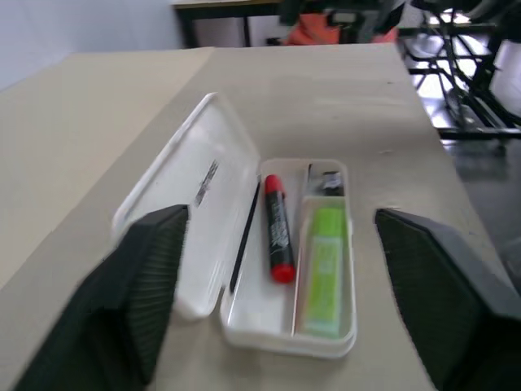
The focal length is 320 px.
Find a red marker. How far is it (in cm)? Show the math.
Location: (278, 229)
Endpoints: (268, 230), (288, 228)
Apparent size = √((288 − 268)² + (230 − 228)²) = 20 px
Real size ≈ 1.6 cm
Depth = focal length × real size / apparent size = 320 × 1.6 / 20 = 25.6 cm
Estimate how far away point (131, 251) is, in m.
0.07
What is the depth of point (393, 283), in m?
0.09
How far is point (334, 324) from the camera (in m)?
0.19
